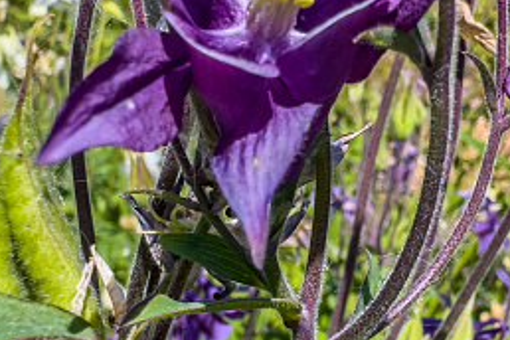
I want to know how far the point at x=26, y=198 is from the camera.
~155 mm

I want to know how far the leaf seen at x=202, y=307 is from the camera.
~131 mm

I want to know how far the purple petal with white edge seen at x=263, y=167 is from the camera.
~119 mm

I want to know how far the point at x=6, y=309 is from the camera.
~135 mm

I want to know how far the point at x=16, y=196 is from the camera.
~155 mm

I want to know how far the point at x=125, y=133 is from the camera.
~116 mm

